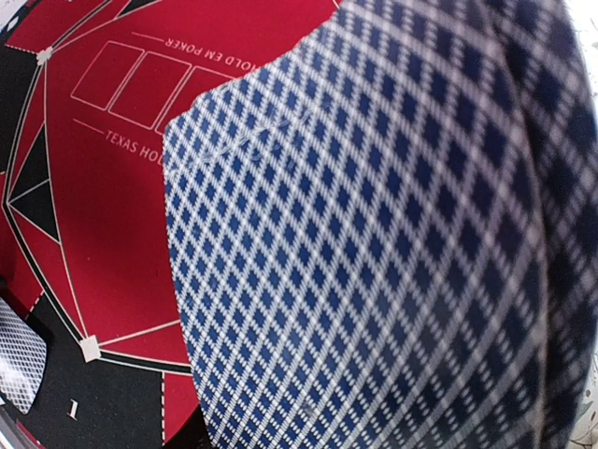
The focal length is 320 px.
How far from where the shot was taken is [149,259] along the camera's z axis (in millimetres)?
146

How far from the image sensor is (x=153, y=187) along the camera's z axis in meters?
0.15

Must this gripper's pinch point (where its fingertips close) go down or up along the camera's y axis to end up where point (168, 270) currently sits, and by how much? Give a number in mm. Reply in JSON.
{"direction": "up", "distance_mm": 29}

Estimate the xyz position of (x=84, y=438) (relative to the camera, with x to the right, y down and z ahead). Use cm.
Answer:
(-12.8, 12.8, 12.8)

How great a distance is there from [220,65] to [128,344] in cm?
16.0

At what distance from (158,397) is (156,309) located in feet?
0.16

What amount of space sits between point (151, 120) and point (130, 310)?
0.10 m

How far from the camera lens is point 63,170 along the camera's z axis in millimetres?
149

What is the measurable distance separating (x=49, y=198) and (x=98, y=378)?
106 mm

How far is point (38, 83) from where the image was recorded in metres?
0.15

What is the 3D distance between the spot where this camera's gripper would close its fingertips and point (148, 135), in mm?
144

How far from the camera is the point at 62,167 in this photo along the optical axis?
0.489ft

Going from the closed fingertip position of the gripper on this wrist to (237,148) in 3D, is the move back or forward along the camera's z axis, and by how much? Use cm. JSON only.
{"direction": "back", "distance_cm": 4.5}

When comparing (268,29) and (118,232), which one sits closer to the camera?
(118,232)

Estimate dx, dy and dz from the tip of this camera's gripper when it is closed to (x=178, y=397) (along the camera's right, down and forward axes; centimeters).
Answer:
(-6.3, 3.6, 4.4)

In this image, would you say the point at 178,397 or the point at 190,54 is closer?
the point at 178,397

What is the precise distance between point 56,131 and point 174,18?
0.341ft

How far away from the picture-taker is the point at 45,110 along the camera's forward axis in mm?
153

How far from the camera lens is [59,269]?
142mm

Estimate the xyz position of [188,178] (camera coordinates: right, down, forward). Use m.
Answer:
(-0.019, -0.008, 0.052)

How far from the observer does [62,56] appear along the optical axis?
6.26 inches

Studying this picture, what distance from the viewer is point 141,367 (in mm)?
138

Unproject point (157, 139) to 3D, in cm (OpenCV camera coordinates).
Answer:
(-7.6, -4.4, 15.4)

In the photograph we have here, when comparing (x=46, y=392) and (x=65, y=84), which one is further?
(x=65, y=84)

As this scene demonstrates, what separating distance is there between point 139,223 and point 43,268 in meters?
0.07
